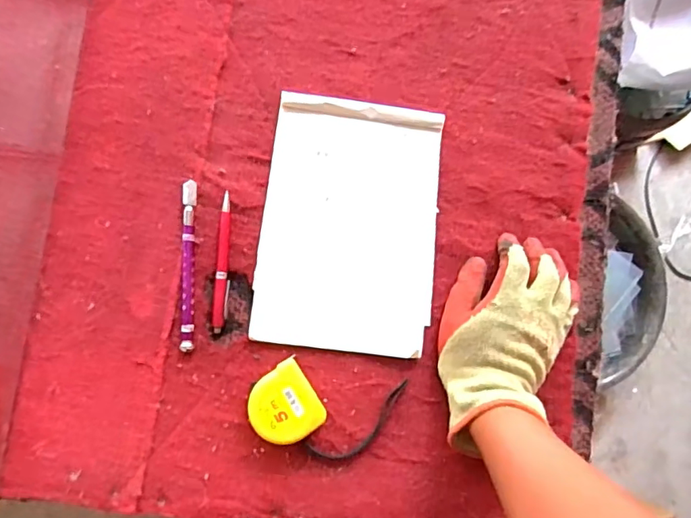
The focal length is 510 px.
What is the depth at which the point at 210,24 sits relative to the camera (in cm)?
54.4

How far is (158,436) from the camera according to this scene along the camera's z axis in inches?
19.04

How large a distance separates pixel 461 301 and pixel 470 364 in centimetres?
6.7

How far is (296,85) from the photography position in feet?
1.792

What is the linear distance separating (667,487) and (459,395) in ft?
4.516

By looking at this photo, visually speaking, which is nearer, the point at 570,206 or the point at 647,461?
the point at 570,206

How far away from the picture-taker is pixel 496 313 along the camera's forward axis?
0.491 m

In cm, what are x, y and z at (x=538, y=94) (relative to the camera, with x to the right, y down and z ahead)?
(22.1, -18.9, 58.6)

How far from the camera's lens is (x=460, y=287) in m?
0.529

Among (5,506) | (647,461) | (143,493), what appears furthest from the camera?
(647,461)

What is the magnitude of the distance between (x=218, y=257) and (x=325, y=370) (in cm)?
15.8

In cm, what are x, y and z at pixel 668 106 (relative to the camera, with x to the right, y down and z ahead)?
(70.3, -33.3, 112.3)

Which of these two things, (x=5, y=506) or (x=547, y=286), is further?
(x=5, y=506)

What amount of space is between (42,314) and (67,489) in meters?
0.166

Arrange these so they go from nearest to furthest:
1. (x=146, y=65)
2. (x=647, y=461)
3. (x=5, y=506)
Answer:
(x=146, y=65)
(x=5, y=506)
(x=647, y=461)

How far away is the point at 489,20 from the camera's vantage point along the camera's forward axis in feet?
1.924

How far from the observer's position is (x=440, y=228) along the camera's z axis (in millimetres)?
546

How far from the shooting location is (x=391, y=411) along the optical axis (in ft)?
1.700

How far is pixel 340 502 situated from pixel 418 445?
0.314 ft

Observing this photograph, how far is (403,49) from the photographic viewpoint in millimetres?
568

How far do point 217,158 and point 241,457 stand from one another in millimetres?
301

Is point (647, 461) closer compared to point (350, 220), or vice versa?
point (350, 220)

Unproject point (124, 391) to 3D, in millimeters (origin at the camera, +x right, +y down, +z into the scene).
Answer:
(-214, 129, 484)
